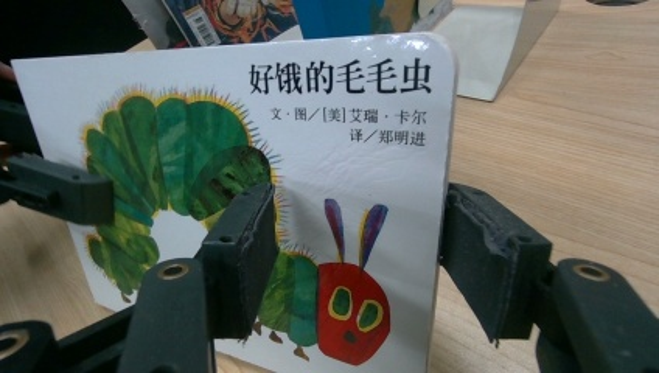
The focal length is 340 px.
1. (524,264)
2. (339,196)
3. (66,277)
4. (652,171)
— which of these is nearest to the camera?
(524,264)

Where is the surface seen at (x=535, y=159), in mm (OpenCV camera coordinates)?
(115, -16, 185)

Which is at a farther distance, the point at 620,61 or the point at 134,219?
the point at 620,61

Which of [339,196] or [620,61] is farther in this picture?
[620,61]

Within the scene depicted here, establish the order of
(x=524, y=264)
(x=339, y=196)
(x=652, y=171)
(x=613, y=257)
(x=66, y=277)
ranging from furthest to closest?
1. (x=66, y=277)
2. (x=652, y=171)
3. (x=613, y=257)
4. (x=339, y=196)
5. (x=524, y=264)

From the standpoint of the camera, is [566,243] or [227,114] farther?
[566,243]

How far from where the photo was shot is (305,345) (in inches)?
4.61

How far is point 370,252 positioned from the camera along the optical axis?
0.310ft

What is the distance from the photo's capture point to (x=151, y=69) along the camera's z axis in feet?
0.38

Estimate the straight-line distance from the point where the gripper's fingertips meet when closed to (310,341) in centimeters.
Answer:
4.7

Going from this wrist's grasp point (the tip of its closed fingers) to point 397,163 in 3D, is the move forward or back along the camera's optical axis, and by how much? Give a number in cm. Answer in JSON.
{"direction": "back", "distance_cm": 2.6}

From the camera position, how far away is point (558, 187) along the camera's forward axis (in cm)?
17.1

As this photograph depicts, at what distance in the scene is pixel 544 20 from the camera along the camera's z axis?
0.25m

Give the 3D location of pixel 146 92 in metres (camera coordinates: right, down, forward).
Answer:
(-0.065, -0.034, 0.121)

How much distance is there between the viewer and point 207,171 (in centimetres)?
11.6

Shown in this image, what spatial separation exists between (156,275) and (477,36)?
0.990ft

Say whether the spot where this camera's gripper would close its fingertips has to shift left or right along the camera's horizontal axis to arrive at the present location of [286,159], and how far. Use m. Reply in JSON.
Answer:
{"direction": "left", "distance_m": 0.021}

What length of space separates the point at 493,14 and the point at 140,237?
1.059 feet

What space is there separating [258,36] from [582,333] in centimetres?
39.0

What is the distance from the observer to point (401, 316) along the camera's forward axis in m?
0.10

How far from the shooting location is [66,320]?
0.629 feet

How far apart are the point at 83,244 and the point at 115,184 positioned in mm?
53

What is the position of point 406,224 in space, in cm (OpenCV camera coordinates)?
(2.1, 1.0, 8.9)

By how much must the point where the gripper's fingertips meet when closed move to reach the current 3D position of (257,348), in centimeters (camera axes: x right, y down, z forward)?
(-3.7, 5.5, 1.9)

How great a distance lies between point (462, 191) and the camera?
0.294 feet

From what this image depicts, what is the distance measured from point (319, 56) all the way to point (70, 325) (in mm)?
208

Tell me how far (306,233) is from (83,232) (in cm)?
14.4
